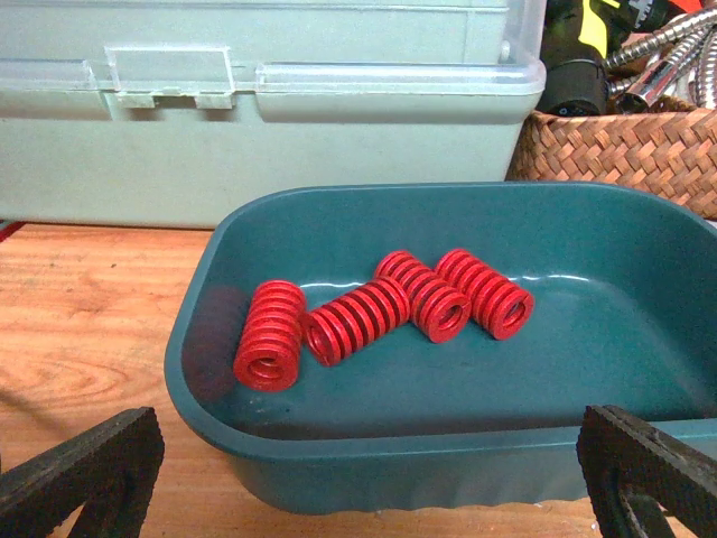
Distance of the teal tray at (336, 471) from the lens? Measure in inches. Just the number.

5.2

Distance of the wicker basket at (627, 146) from the lens? Measure in inches. Just the number.

11.5

Distance of the grey-green lidded bin at (280, 123) from the lens? Measure in inches. Just the number.

10.3

Distance of the surface at (592, 319) from the lens? Measure in inches. Just the number.

9.8

Distance of the surface at (304, 423) from the lens? Measure in inches. Just the number.

7.8

Distance of the surface at (521, 410) from the lens? Measure in inches. Just the number.

8.0

